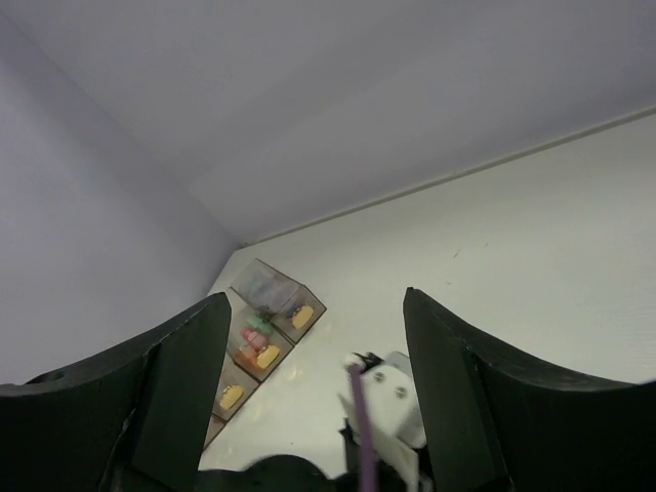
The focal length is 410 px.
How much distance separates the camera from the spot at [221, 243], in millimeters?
It's about 1091 millimeters away.
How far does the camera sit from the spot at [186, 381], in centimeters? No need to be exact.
Roughly 10 centimeters.
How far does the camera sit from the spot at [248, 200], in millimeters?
About 1000 millimeters.
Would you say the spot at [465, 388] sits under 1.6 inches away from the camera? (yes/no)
no
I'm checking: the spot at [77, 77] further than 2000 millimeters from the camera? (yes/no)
no
